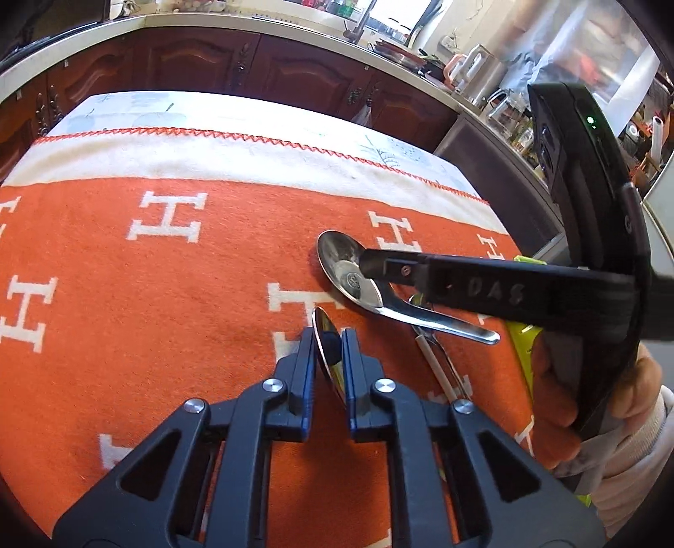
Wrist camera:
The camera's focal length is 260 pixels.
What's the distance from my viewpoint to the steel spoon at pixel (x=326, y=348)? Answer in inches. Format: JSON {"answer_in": 4.4}
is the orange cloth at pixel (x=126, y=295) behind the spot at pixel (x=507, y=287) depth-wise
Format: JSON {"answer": true}
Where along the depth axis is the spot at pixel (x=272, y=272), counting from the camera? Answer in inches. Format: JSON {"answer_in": 5.5}
